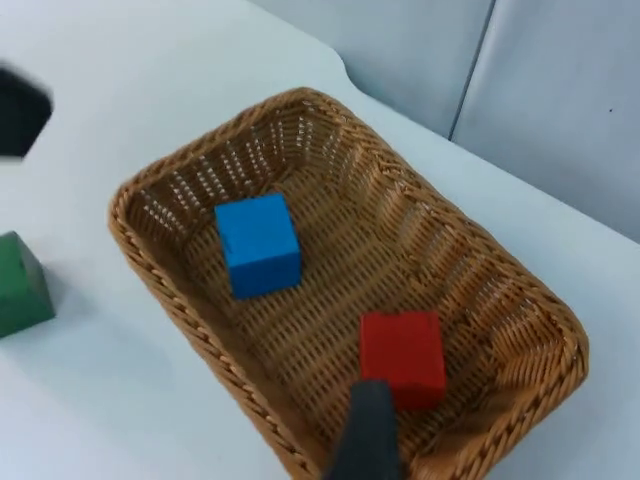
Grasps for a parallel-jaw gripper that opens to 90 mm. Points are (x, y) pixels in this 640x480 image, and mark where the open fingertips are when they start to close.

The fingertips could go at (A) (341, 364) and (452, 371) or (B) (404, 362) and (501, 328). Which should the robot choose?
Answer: A

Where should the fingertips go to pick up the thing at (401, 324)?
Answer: [[341, 365], [450, 365]]

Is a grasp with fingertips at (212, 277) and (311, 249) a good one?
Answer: Yes

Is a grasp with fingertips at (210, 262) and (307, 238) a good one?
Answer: Yes

